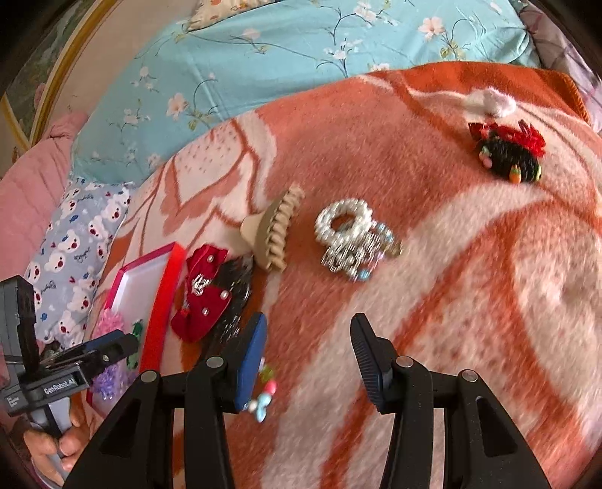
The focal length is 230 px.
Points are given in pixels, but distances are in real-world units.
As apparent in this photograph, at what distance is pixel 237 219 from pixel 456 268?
11.50 inches

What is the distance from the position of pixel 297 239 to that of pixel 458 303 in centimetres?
17.2

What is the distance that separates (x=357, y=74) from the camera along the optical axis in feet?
1.121

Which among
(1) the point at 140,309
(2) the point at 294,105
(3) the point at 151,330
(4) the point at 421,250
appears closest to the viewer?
(4) the point at 421,250

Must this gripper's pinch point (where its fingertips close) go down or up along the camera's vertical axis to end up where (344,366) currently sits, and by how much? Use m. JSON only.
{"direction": "down", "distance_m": 0.036}

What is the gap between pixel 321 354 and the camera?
0.520 ft

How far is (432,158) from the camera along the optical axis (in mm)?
204

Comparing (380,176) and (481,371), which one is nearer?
(481,371)

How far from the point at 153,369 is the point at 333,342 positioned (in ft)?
0.727

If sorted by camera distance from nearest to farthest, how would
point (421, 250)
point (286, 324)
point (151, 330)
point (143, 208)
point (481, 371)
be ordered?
point (481, 371) → point (421, 250) → point (286, 324) → point (151, 330) → point (143, 208)

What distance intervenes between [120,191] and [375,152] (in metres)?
0.727

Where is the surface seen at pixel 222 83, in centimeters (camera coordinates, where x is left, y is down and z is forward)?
(17.1, -36.0, 35.7)

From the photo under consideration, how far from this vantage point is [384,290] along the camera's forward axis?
0.542 ft

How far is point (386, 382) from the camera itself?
69mm

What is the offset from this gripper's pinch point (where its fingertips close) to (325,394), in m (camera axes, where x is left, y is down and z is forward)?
(-0.012, 0.054, 0.006)

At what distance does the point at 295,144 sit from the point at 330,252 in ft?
0.791

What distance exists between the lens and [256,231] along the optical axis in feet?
0.878

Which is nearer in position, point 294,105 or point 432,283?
point 432,283

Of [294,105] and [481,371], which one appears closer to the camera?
[481,371]

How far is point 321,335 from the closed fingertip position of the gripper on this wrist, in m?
0.046

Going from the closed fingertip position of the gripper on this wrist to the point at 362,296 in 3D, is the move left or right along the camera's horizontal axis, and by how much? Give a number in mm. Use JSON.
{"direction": "right", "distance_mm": 43}

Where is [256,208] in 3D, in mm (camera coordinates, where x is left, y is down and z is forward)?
(71, -72, 331)

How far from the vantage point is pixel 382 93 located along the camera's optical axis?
1.025 feet

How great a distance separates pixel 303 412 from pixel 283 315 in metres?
0.089

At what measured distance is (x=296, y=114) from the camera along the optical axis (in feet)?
1.175

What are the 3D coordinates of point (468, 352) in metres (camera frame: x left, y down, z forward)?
(-0.100, 0.058, 0.108)

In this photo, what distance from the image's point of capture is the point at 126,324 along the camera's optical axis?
299 mm
